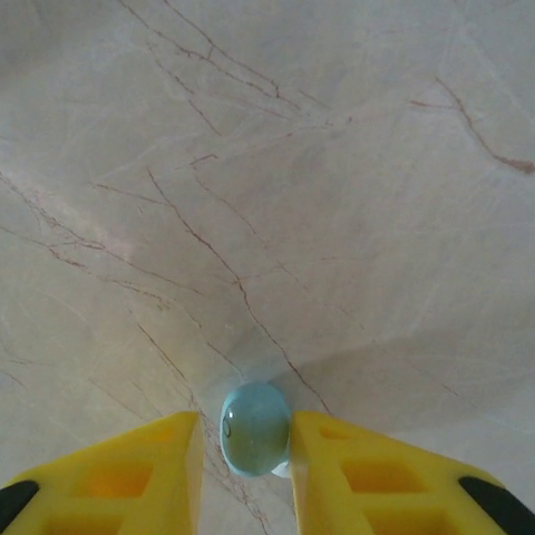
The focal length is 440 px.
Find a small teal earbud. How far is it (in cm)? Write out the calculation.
Location: (256, 415)
Edges: (252, 476), (258, 382)
Span in the image = sqrt((258 - 252)^2 + (476 - 382)^2) = 94 px
Actual span ≈ 2.2 cm
Distance = focal length * actual span / span in the image = 440 * 2.2 / 94 = 10.3 cm
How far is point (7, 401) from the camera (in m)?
0.105
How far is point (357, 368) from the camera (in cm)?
9.8
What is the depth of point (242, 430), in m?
0.096
